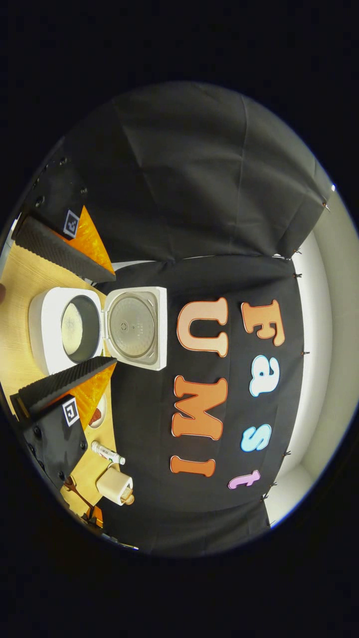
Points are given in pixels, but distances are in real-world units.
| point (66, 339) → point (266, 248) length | 129.4 centimeters. |
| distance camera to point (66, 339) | 41.2 centimeters. |
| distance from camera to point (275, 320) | 82.7 centimeters. |
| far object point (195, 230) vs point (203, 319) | Point (203, 319). |
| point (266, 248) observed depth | 83.8 centimeters. |
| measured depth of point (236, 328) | 85.3 centimeters. |
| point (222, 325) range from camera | 86.9 centimeters. |
